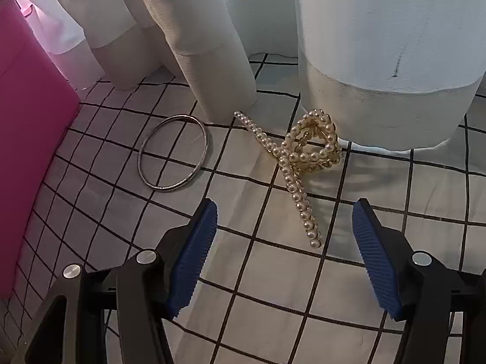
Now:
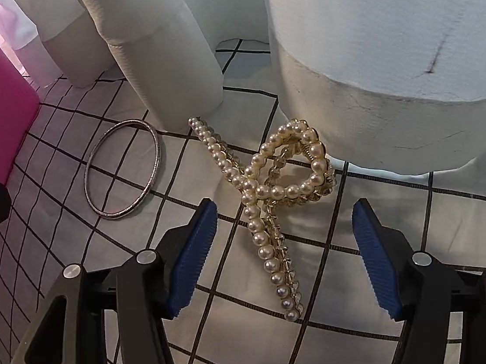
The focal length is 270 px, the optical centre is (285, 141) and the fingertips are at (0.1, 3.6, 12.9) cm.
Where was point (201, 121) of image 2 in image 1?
[243, 114]
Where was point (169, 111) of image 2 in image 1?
[219, 107]
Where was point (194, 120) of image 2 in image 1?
[239, 113]
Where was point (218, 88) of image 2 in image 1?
[253, 90]
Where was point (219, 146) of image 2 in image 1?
[261, 129]
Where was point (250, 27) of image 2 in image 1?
[274, 44]
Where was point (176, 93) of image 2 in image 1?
[226, 92]
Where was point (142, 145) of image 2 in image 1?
[191, 134]
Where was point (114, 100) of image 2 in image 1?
[160, 100]
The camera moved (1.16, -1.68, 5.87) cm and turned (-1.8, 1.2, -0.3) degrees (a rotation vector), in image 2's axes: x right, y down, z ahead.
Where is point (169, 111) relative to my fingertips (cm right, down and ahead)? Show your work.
Match in image 1: (219, 107)
Lens distortion: too large to triangulate
Depth ≈ 15.5 cm
Right of the camera ≈ -7.1 cm
Down from the camera ≈ -1.8 cm
Offset = (right, down, depth) − fingertips = (-7.1, -1.8, 15.5) − (0.1, 3.6, 12.9) = (-7.2, -5.4, 2.6) cm
Between the fingers? no
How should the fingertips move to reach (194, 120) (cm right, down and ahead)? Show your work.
Match in image 1: (239, 113)
Lens distortion: small
Corrected for the turn = (239, 113) rotated by (1.8, -1.2, 0.3) degrees = (233, 104)
Parallax in x = 233 − 194 = 39 px
Pixels from centre = 233 − 285 = -52 px
Depth = (focal length × move right − pixels from centre × move ahead) ÷ parallax = (270 × 1.16 − (-52) × 5.87) ÷ 39 = (313.2 − (-305.24)) ÷ 39 = 618.44 ÷ 39 = 15.9 cm
Right of the camera ≈ -5.5 cm
Down from the camera ≈ -1.2 cm
Offset = (right, down, depth) − fingertips = (-5.5, -1.2, 15.9) − (0.1, 3.6, 12.9) = (-5.6, -4.8, 3.0) cm
Between the fingers? no
